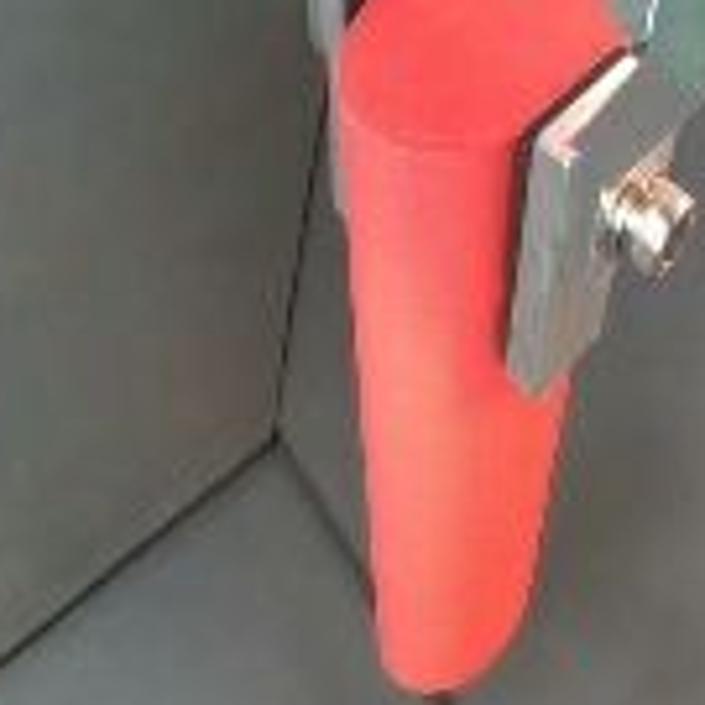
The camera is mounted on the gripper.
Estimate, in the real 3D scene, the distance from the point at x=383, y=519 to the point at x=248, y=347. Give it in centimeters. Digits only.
20
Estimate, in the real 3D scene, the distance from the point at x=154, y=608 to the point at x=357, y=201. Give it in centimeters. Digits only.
26
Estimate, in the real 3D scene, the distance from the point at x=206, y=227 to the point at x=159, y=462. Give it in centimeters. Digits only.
8
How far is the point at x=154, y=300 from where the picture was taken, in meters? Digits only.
0.36
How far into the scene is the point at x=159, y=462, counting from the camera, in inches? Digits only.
14
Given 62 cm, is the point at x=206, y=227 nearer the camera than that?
Yes
